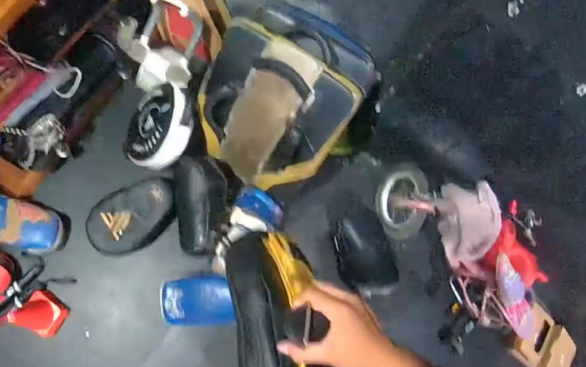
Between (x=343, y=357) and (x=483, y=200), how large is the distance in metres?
0.695

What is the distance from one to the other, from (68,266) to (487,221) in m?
1.442

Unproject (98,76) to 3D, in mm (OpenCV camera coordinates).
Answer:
(-726, -457, 1266)

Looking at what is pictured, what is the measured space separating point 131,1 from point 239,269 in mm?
1207

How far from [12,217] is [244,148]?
92.7 centimetres

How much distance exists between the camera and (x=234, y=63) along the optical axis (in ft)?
3.770

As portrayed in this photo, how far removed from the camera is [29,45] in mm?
944

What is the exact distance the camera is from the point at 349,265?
1.353 meters

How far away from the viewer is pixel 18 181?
3.692 ft

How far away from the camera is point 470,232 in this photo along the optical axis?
863 millimetres

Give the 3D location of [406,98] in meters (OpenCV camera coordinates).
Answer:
(0.413, -0.308, 1.247)

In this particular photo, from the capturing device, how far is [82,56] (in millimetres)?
1163

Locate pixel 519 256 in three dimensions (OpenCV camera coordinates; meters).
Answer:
(0.988, 0.233, 1.329)

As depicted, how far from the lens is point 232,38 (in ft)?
3.711

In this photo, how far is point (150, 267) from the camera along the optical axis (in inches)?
48.00

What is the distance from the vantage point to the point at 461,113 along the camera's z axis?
1.231 metres
